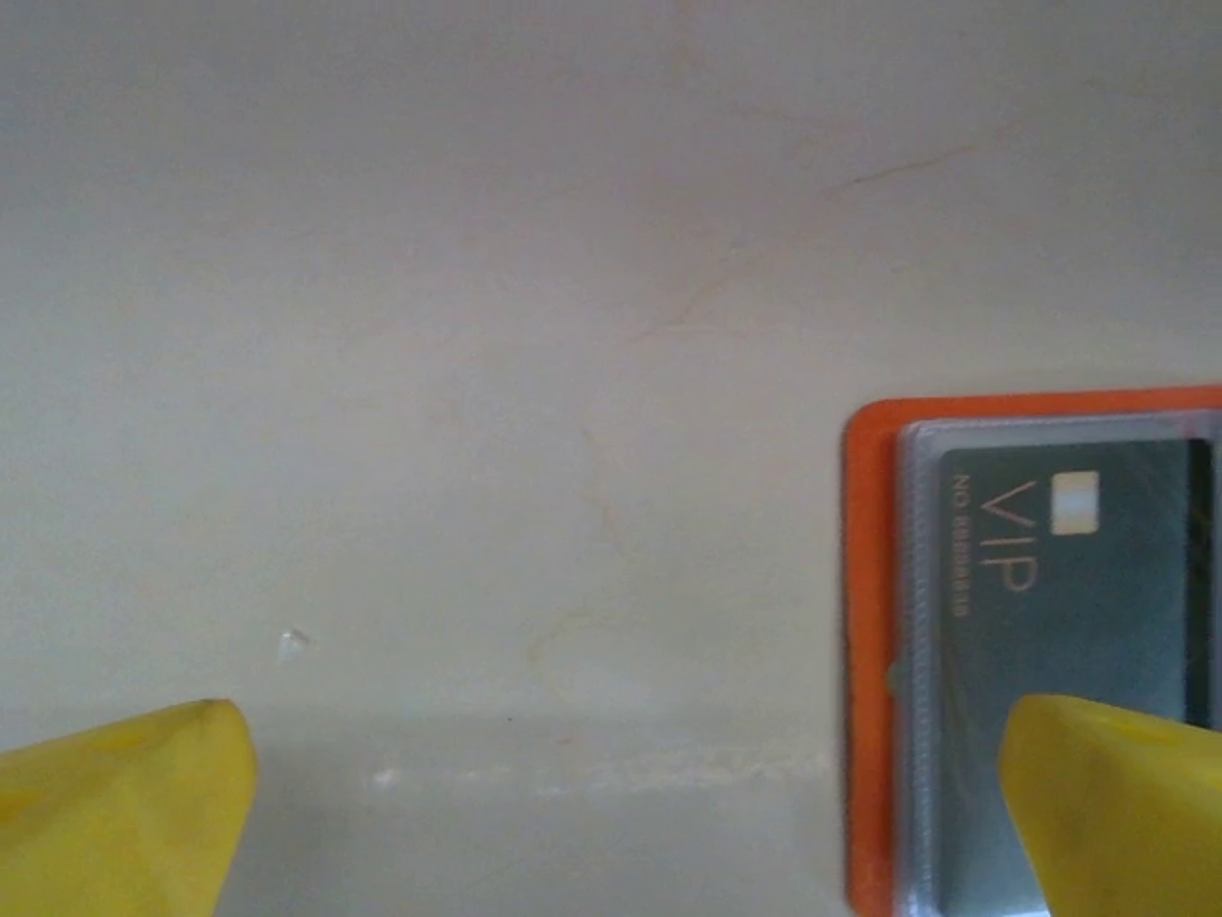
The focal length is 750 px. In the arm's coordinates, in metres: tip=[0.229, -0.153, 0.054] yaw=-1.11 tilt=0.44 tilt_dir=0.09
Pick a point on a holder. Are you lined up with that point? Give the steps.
Holder: at (873, 650)
Where the gripper would land: (586, 646)
Gap right in the image ≈ 0.053 m
Gap up in the image ≈ -0.004 m
Image right, in the arm's axes = (cos(yaw), sin(yaw)) = (cos(-1.11), sin(-1.11)) = (0.445, -0.896)
Image up, in the arm's axes = (-sin(yaw), cos(yaw)) = (0.896, 0.445)
Move = gap right × image right + gap up × image up = 0.053 × (0.445, -0.896) + (-0.004) × (0.896, 0.445) = (0.020, -0.049) m
Goal = tip + move = (0.229, -0.153) + (0.020, -0.049) = (0.249, -0.202) m
Distance to move = √(0.020² + (-0.049)²) = 0.053 m
Lined up (within 0.02 m)? 0.053 ≥ 0.02, so no
